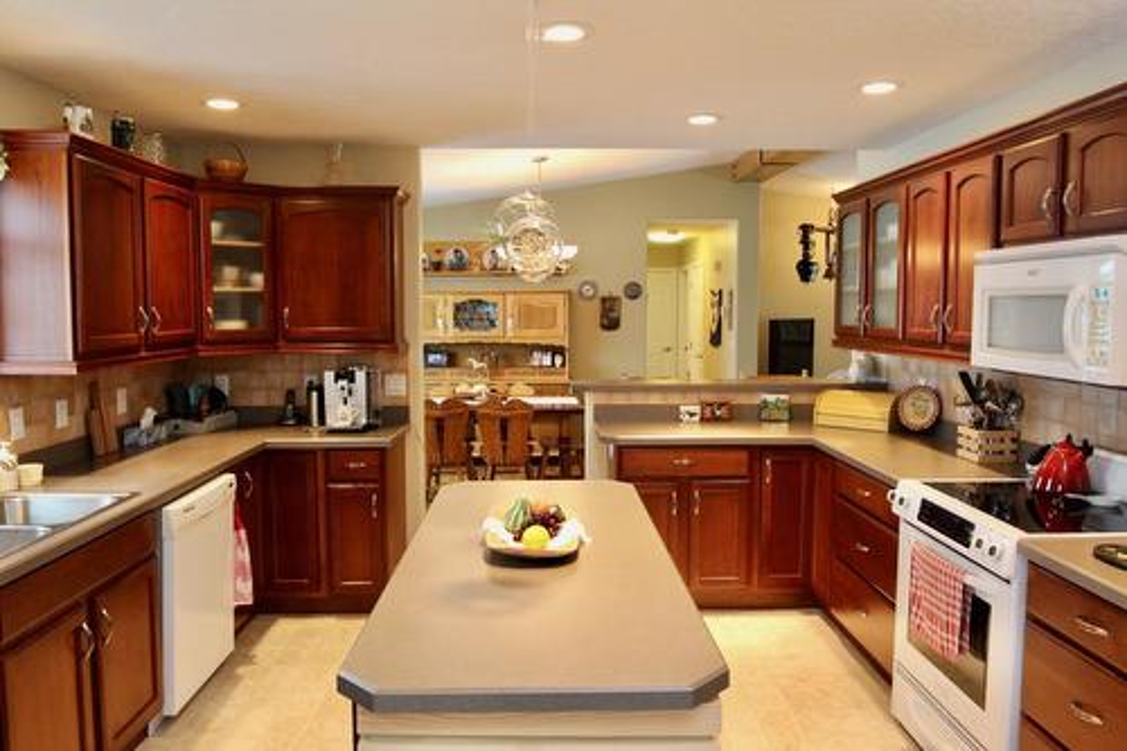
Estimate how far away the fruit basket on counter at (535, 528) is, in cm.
218.6
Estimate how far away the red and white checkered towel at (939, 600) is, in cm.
263.5
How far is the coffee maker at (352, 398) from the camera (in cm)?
423.4
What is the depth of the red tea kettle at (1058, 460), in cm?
278.1
